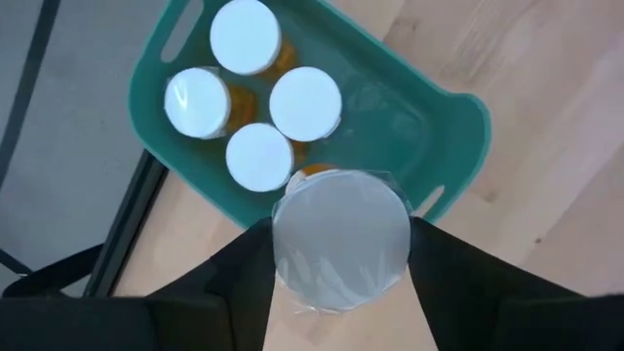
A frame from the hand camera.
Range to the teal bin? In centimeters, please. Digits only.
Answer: 24.9
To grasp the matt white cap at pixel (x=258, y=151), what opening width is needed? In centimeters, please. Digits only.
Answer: 4.5
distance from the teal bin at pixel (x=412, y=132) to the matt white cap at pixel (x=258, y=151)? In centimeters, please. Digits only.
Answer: 12.4
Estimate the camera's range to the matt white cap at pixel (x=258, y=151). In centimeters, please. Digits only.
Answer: 20.0
